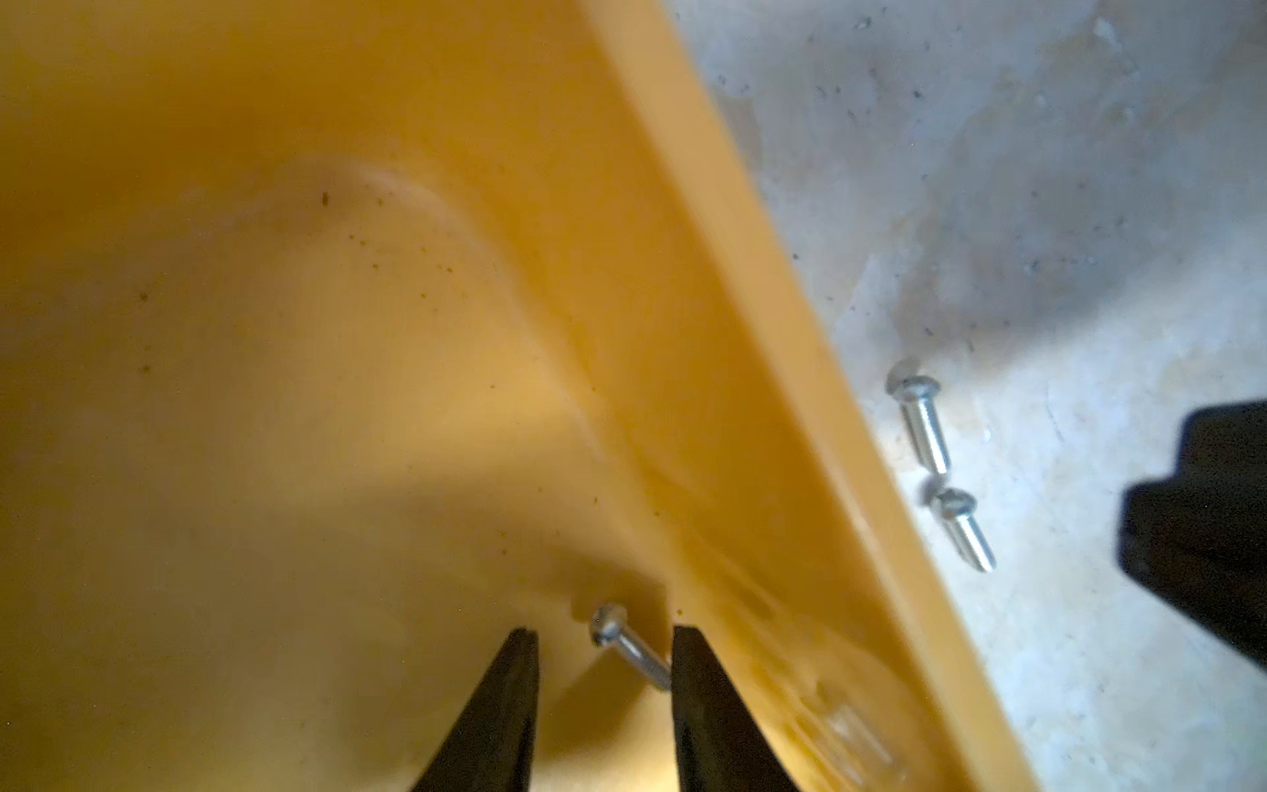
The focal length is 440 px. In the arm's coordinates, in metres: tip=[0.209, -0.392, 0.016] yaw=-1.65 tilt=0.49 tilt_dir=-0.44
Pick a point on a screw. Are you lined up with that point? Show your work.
Screw: pixel (609, 625)
Going straight down, the gripper lands at: (622, 645)
Error right in the picture ≈ -0.003 m
Error up in the picture ≈ 0.005 m
Picture right, in the arm's axes = (cos(yaw), sin(yaw)) = (cos(-1.65), sin(-1.65)) = (-0.079, -0.997)
Picture up, in the arm's axes = (-sin(yaw), cos(yaw)) = (0.997, -0.079)
Move = error right × picture right + error up × picture up = -0.003 × (-0.079, -0.997) + 0.005 × (0.997, -0.079) = (0.005, 0.003) m
New position = tip + move = (0.209, -0.392) + (0.005, 0.003) = (0.214, -0.389) m
Length of the move = √(0.005² + 0.003²) = 0.006 m
Lined up (within 0.02 m)? 0.006 < 0.02, so yes
